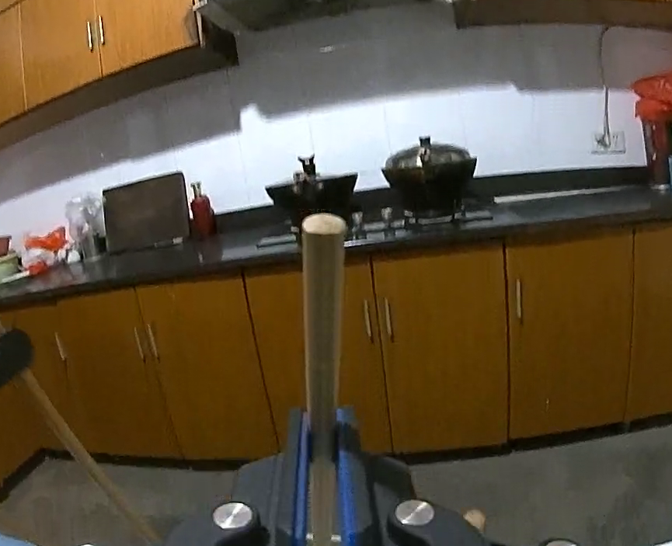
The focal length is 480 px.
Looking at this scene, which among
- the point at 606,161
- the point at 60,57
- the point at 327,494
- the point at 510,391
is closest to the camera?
the point at 327,494

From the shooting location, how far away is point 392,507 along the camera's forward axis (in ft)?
0.251

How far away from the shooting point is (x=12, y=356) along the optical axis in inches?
6.24

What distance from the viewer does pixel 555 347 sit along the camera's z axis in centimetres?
131.1

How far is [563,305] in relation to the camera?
128.1 cm

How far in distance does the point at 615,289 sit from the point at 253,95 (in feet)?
4.933

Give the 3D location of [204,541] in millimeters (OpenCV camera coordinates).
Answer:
(-21, 43, 65)

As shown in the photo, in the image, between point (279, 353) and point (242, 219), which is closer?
point (279, 353)

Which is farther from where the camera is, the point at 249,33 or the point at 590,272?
the point at 249,33

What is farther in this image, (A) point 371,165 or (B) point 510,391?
(A) point 371,165

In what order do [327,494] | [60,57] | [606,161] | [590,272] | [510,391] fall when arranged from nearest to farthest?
[327,494] < [590,272] < [510,391] < [60,57] < [606,161]

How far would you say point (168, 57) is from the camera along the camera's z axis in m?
1.508

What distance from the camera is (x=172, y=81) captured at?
1.812 metres

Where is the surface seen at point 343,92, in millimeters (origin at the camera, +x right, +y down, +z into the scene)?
(34, -706, 1778)

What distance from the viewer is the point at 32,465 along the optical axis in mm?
1644

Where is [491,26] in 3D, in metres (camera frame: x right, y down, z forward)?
(0.614, -0.981, 1.635)

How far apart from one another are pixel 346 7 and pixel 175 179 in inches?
39.03

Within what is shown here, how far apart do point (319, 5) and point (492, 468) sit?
1711mm

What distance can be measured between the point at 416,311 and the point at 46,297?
130.0 cm

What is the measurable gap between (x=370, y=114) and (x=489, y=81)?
1.603 ft

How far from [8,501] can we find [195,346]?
1086mm

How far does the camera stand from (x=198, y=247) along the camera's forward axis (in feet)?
5.585

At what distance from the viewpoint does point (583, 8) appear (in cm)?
137.8
